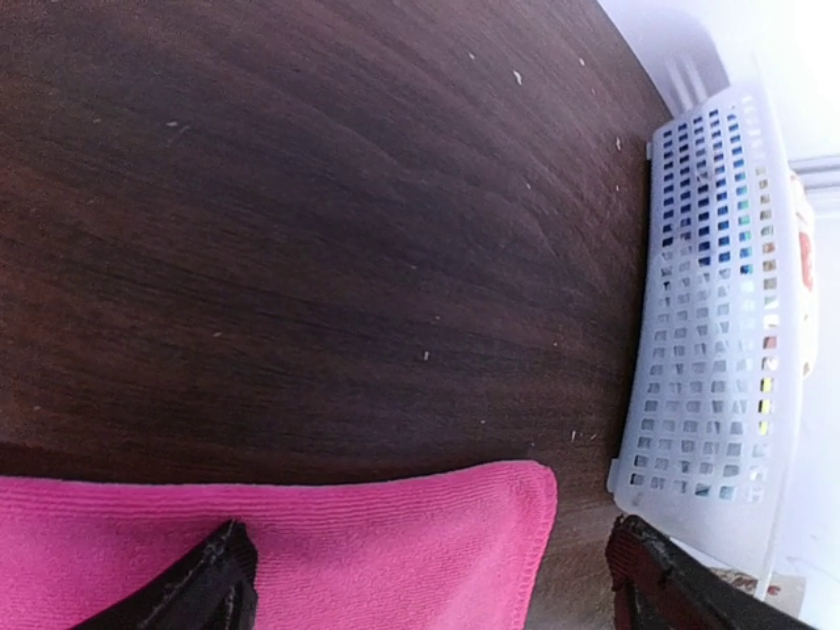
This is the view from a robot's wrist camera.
1. i need the depth for the magenta towel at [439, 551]
(Unit: centimetres)
The magenta towel sits about 13.4 cm away.
2. How far forward must the end effector still travel before its fingertips draw level with the white basket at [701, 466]? (Unit: centimetres)
7.4 cm in the pointing direction.
3. For the fingers to point straight at the magenta towel, how much horizontal and vertical travel is needed? (Unit: centimetres)
0.2 cm right and 4.0 cm down, then it's aligned.
4. Lateral offset, tool tip to the white basket? (Unit: centimetres)
13.3 cm right, roughly.
